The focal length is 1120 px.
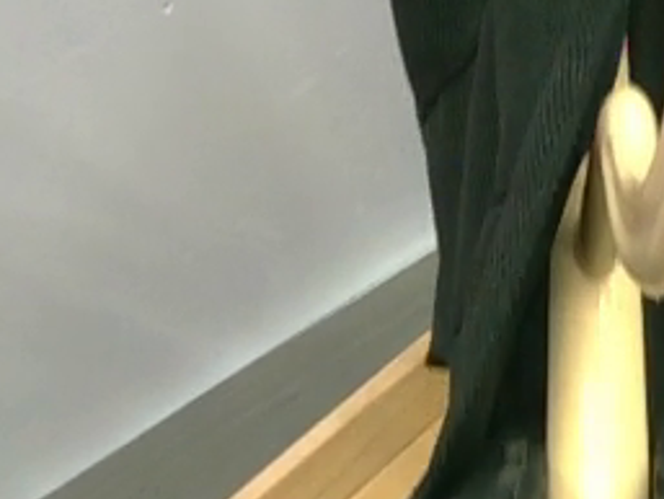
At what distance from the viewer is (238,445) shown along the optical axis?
72.8cm

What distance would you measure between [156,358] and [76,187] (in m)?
0.14

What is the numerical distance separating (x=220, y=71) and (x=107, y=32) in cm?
6.9

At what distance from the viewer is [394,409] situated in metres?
0.66

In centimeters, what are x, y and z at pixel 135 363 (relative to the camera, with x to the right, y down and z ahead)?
(-12.2, 7.5, 78.1)

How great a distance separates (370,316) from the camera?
76.4 cm

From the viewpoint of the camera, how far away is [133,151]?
71.2 centimetres

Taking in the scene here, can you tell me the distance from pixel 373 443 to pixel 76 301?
212 mm

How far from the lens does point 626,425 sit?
0.368 feet

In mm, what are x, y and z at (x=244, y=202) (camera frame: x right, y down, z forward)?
(-52, -30, 756)

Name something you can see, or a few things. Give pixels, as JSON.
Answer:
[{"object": "pale wooden hanger", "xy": [605, 492]}]

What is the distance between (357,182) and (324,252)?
0.06 meters

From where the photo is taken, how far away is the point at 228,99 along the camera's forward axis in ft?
2.36

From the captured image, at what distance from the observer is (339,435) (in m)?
0.65

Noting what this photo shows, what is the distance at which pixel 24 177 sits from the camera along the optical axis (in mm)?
698
